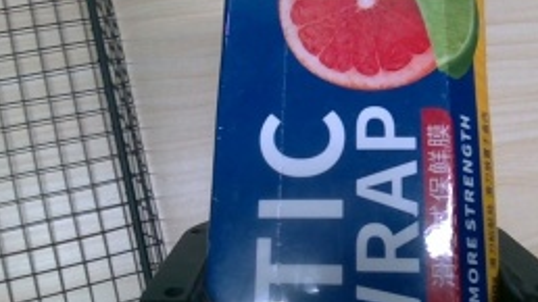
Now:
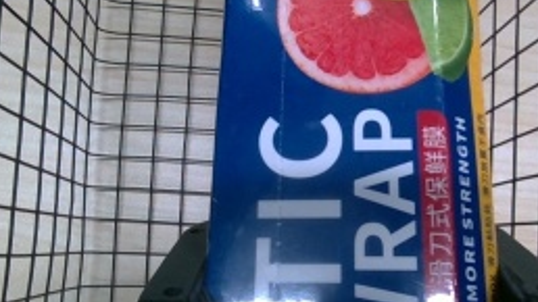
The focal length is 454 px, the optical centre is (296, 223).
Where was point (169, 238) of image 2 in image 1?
out of view
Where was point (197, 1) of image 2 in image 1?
out of view
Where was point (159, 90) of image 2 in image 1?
out of view
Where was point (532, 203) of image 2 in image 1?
hidden
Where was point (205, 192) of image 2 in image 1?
out of view
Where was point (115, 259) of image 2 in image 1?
out of view
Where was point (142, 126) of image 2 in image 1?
out of view
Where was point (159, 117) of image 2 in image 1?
out of view
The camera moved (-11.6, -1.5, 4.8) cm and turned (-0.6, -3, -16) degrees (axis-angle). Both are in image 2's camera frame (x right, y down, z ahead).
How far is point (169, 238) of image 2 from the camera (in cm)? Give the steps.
In image 1: out of view, so can't triangulate
Depth by eye ≈ 18.6 cm
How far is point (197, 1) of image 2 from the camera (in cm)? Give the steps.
In image 1: out of view, so can't triangulate
Depth by eye ≈ 19.2 cm
